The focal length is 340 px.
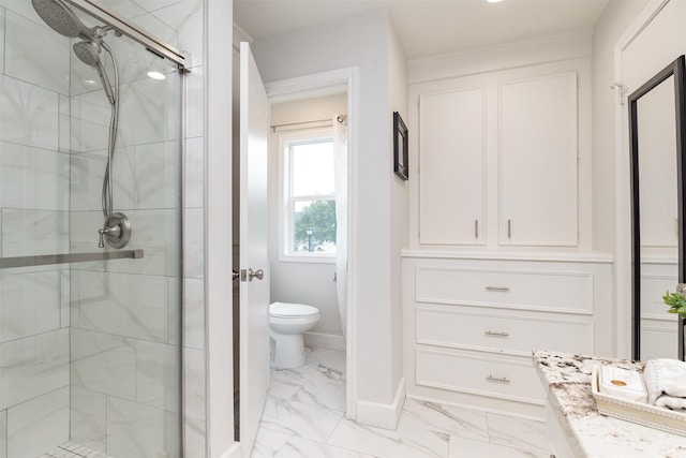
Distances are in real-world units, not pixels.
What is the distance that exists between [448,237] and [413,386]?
1062mm

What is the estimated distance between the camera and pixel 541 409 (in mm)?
1989

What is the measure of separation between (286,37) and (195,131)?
46.0 inches

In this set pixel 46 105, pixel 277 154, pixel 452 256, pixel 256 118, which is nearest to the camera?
pixel 46 105

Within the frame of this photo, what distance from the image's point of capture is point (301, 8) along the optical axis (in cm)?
196

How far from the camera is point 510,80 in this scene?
2.36m

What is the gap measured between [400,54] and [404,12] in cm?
32

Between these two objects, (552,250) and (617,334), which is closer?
(617,334)

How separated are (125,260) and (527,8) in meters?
2.49

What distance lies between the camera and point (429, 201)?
2.55m

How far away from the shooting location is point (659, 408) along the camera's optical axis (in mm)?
600

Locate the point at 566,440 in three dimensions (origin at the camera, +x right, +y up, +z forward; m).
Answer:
(0.43, -0.41, 0.66)

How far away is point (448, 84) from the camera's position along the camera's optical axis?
2496 millimetres

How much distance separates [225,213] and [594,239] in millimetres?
2229

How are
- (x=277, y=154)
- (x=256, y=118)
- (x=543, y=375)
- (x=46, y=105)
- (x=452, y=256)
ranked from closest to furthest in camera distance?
1. (x=543, y=375)
2. (x=46, y=105)
3. (x=256, y=118)
4. (x=452, y=256)
5. (x=277, y=154)

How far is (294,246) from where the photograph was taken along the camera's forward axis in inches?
136

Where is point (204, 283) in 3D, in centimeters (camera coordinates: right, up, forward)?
(-58, -23, 143)

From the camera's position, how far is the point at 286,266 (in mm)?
3396

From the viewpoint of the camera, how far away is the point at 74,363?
142cm

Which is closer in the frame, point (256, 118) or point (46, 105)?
point (46, 105)

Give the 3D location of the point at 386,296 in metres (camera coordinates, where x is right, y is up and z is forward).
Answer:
(0.25, -0.39, 1.95)

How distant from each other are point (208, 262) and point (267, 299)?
0.70m

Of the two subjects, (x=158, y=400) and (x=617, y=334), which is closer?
(x=158, y=400)
